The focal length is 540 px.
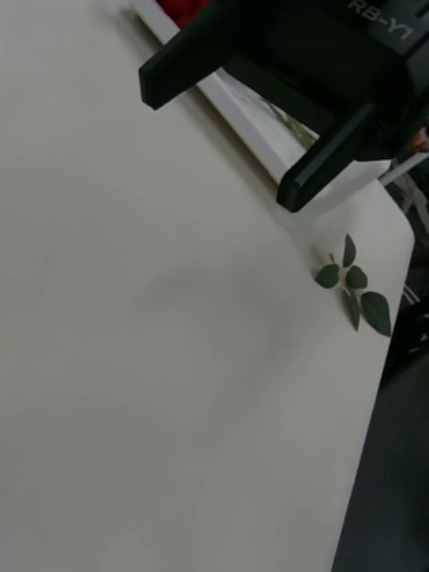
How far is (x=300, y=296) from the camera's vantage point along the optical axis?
596 millimetres

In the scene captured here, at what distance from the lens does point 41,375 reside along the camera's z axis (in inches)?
12.66

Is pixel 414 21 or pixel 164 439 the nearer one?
pixel 414 21

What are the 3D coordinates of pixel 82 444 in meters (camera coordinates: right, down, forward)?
(-0.081, 0.097, 0.317)

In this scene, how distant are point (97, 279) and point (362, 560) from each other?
165.5cm

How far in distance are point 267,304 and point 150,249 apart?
14.6 centimetres

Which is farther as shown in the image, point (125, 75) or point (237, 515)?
point (125, 75)

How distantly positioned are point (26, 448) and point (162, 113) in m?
0.405

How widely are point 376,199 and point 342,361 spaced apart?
0.441m

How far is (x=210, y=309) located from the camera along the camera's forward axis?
0.472 meters

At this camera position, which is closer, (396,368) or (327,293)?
(327,293)

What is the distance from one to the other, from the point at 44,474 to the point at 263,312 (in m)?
0.288

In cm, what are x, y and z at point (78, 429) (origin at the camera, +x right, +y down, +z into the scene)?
(-8.4, 8.9, 32.0)

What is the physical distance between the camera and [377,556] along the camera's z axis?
1.735m

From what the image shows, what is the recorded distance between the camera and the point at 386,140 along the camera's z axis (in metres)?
0.269

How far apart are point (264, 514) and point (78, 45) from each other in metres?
0.466

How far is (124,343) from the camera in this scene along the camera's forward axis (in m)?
0.383

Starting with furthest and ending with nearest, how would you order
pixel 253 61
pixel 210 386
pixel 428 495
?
pixel 428 495, pixel 210 386, pixel 253 61

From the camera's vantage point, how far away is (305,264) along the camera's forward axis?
2.101 feet

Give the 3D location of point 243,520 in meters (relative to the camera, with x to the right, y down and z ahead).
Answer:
(0.021, 0.170, 0.377)

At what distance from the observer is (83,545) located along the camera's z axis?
0.286m

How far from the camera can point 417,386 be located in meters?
2.549

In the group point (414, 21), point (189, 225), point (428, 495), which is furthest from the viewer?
point (428, 495)
